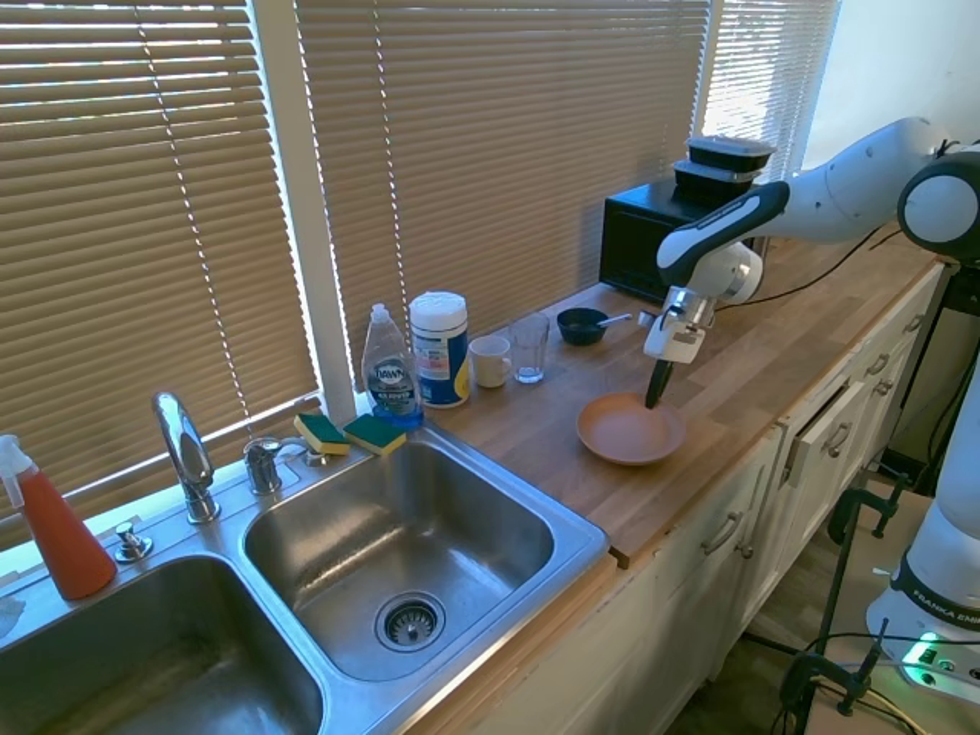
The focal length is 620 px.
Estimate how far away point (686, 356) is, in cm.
117.5
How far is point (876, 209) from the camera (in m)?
0.75
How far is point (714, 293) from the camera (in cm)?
101.1
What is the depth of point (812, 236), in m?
0.83
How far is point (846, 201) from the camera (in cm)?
76.6
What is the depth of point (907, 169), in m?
0.70
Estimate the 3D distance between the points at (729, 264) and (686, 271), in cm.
7.3
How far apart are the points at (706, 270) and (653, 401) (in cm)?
28.5
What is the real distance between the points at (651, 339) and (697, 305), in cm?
10.8
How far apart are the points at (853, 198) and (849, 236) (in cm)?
6.8
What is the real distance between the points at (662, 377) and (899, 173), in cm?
51.5
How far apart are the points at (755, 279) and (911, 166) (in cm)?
31.3
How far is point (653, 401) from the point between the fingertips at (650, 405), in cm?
1.5
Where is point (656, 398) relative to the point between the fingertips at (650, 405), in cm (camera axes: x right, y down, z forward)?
0.7, -1.3, -1.8
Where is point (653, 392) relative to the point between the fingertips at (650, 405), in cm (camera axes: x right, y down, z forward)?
0.2, -2.4, -1.5
